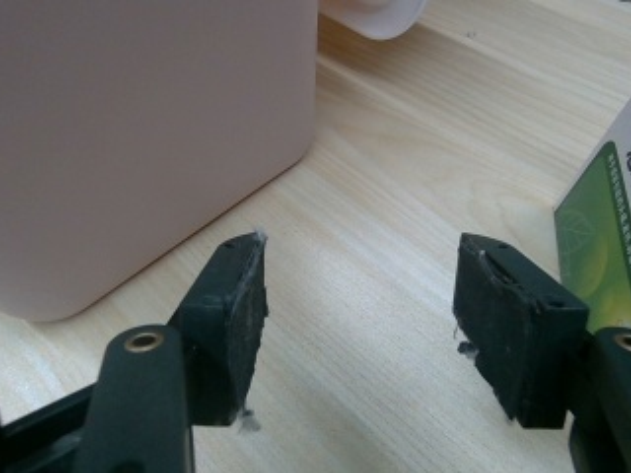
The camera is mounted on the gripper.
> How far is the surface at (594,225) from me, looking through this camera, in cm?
15.0
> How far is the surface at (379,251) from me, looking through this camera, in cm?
17.7
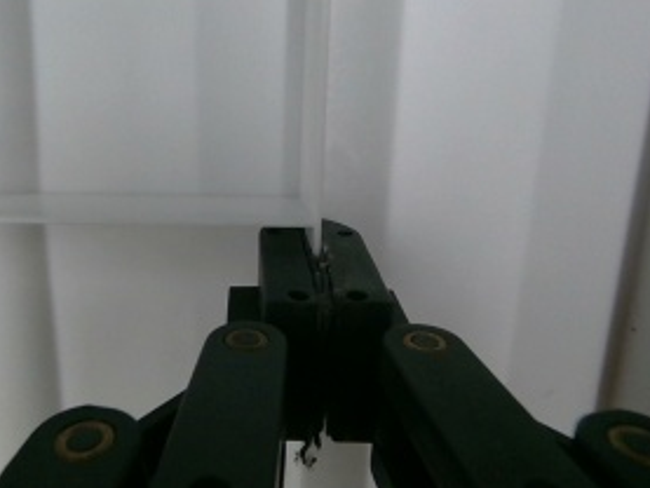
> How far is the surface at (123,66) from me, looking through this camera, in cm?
15.0
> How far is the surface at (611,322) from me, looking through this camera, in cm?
17.8
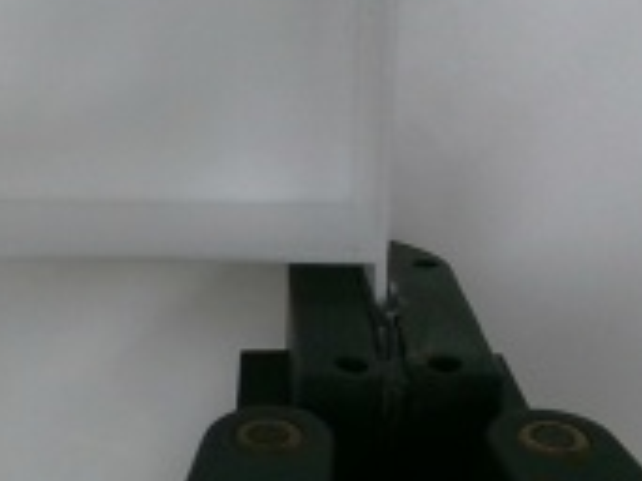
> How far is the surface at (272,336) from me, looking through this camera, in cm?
16.5
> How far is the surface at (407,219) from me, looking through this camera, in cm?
16.4
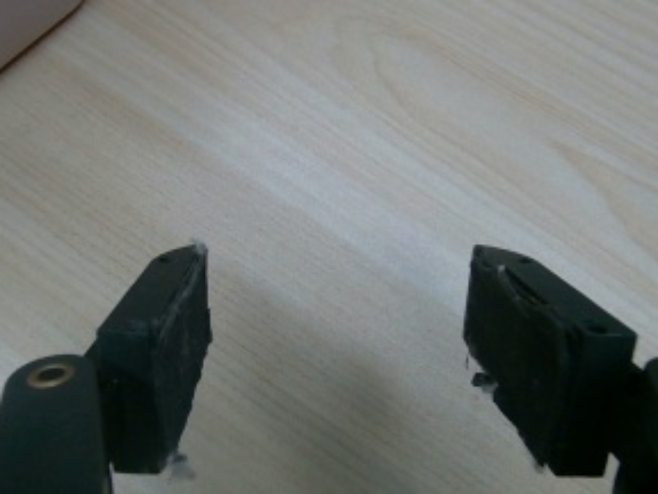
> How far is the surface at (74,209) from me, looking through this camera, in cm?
13.1
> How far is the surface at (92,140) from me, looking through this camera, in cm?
14.0
